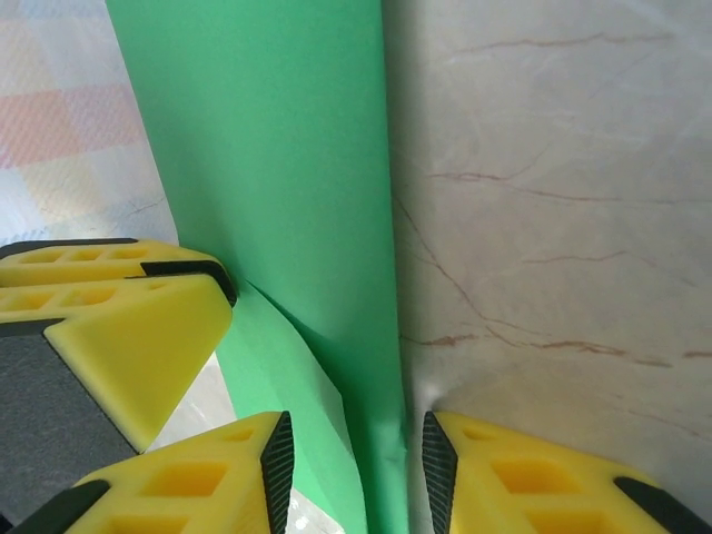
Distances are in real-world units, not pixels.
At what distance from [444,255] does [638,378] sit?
32mm

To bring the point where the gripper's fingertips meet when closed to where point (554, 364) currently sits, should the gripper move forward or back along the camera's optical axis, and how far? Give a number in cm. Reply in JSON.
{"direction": "back", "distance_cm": 2.6}

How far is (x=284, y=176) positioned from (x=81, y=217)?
170mm

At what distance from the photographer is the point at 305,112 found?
0.079 metres

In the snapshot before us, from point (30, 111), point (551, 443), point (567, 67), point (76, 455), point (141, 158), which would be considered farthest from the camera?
point (30, 111)

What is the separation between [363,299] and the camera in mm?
88

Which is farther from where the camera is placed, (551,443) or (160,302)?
(160,302)

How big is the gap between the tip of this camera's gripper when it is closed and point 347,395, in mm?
14

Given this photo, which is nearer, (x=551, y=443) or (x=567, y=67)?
(x=567, y=67)

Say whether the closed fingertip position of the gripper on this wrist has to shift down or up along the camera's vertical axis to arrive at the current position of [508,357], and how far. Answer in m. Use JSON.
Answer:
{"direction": "up", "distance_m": 0.020}

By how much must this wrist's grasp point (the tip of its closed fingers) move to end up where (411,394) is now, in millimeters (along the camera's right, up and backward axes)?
(11, 8, -1)

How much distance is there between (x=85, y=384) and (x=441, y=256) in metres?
0.076

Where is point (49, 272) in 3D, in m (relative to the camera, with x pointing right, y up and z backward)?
(-0.082, -0.001, -0.117)

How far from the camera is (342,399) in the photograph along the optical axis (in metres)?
0.107

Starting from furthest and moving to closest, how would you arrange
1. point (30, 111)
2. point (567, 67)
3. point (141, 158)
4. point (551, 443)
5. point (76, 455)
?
1. point (30, 111)
2. point (141, 158)
3. point (76, 455)
4. point (551, 443)
5. point (567, 67)

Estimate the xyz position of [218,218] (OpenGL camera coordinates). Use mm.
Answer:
(-35, 13, -117)

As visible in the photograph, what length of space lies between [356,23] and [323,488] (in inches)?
4.94

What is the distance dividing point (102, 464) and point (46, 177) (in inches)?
7.55

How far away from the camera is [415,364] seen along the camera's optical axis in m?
0.089

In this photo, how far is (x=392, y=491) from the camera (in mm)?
108

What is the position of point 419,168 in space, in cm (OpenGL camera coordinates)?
(1.1, 1.6, -6.9)

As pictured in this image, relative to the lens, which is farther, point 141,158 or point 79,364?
point 141,158

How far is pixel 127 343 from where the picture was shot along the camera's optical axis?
9.4cm

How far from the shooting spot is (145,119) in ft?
0.408

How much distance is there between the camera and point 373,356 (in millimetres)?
93

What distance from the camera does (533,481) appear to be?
7.0 centimetres
